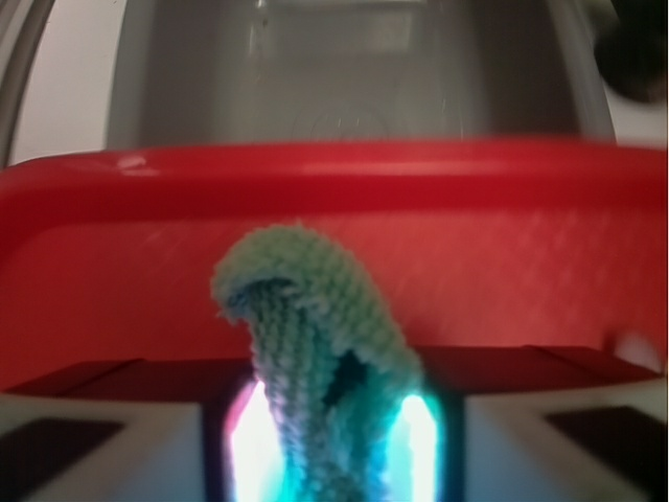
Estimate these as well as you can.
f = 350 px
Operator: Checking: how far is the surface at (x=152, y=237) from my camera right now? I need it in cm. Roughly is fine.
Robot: It's 11 cm away.
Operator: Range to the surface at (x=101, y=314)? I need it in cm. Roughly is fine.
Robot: 11 cm or so.
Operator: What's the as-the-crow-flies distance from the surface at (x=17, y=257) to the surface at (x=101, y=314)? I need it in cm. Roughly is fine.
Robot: Somewhere around 4 cm.
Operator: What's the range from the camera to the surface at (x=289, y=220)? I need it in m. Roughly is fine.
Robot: 0.11 m from the camera.
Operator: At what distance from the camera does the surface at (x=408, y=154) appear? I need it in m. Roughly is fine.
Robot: 0.10 m from the camera.
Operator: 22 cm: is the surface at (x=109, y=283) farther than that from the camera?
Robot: no
